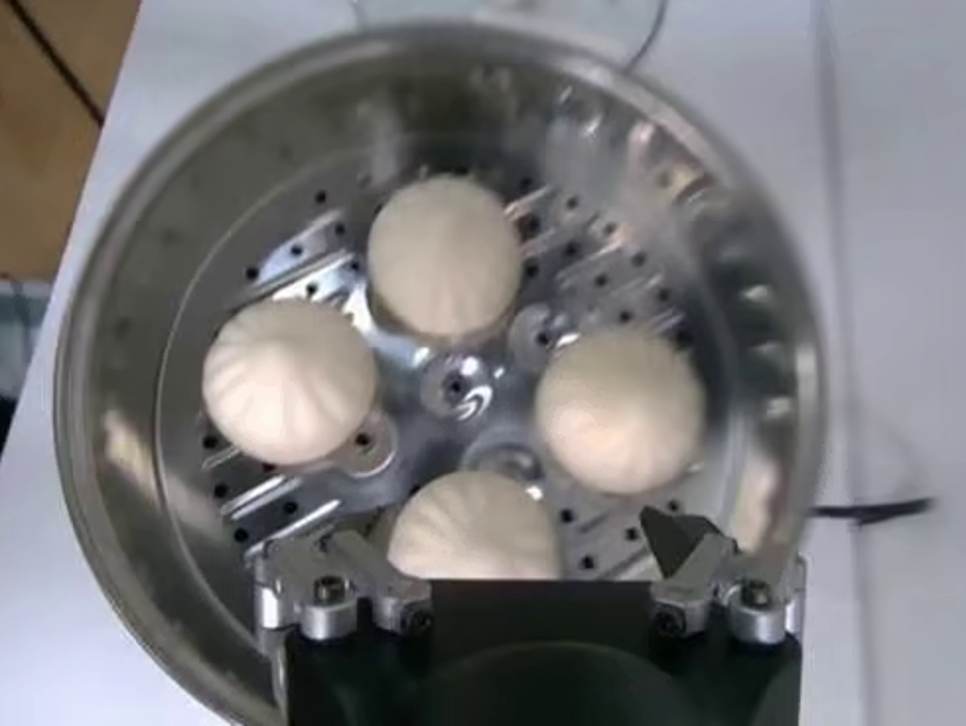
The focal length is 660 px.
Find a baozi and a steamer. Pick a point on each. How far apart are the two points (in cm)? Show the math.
Baozi: at (474, 519), depth ≈ 26.9 cm
Steamer: at (150, 298), depth ≈ 28.9 cm
Gap in the image plane ≈ 17.2 cm
Depth gap = 28.9 - 26.9 = 2.0 cm
Distance = sqrt(gap in the image plane^2 + depth gap^2) = sqrt(17.2^2 + 2.0^2) = 17.3 cm
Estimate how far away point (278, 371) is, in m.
0.272
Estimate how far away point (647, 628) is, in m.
0.150
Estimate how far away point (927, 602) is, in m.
0.444
